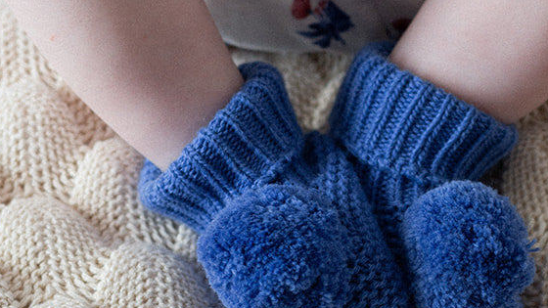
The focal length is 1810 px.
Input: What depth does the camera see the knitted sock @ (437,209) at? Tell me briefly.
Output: Along the camera's viewing axis, the knitted sock @ (437,209) is 0.518 metres out.
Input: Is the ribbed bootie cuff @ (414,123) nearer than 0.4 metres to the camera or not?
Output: No.
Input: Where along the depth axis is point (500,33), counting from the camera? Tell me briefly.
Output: The depth of point (500,33) is 0.538 metres.
